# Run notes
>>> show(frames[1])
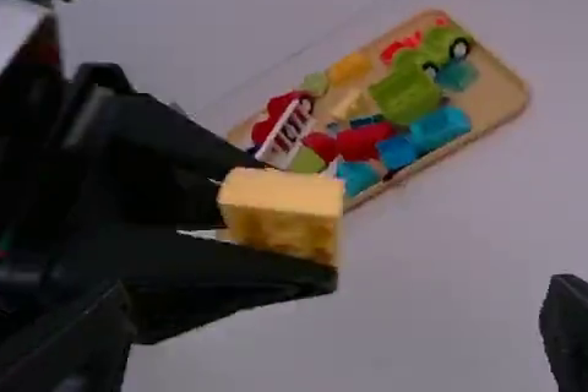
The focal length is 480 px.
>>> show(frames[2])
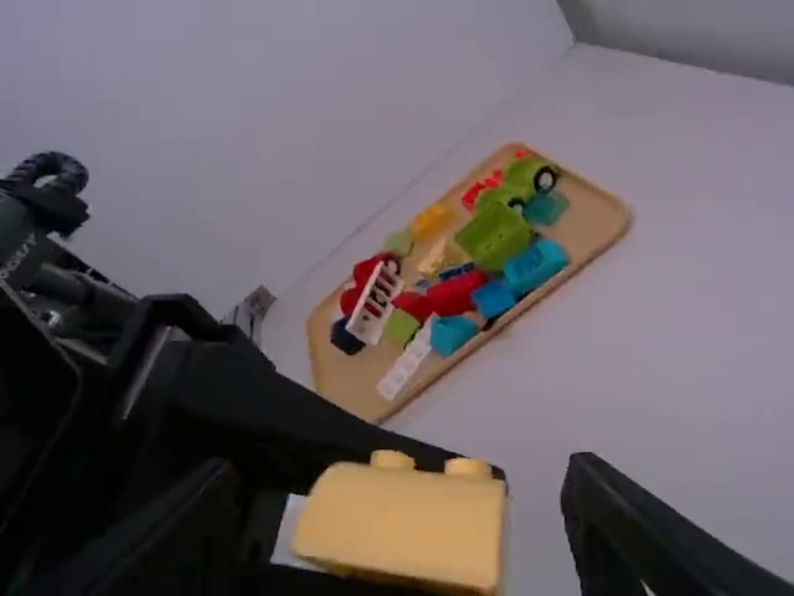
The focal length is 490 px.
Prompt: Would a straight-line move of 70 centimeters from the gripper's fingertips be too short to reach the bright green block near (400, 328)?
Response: No

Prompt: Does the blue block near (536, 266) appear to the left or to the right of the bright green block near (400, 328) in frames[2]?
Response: Right

